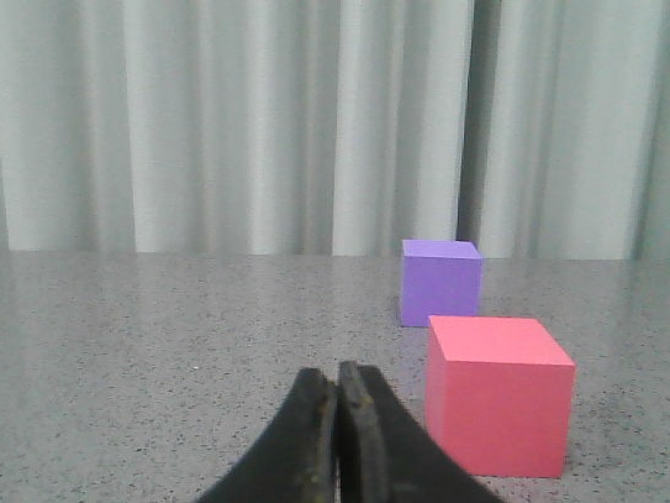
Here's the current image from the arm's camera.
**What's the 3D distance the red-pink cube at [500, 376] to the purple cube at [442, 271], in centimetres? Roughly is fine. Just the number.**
20

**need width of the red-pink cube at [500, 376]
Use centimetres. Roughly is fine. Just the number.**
7

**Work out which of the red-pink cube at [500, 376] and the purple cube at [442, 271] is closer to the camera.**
red-pink cube

